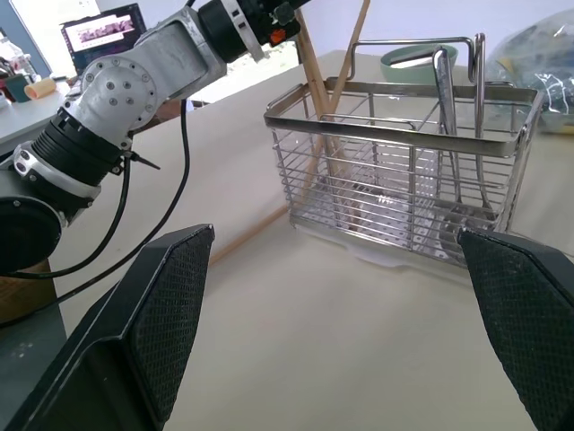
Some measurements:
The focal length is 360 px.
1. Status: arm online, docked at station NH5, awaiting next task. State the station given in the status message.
Station NH5
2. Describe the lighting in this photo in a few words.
Bright, fairly even indoor light.
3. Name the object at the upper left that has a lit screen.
It is a monitor.
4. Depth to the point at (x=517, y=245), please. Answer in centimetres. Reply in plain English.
Its depth is about 7.8 centimeters.
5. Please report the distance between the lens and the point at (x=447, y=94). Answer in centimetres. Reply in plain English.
Depth: 25.6 centimeters.
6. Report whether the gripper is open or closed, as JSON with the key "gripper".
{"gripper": "open"}
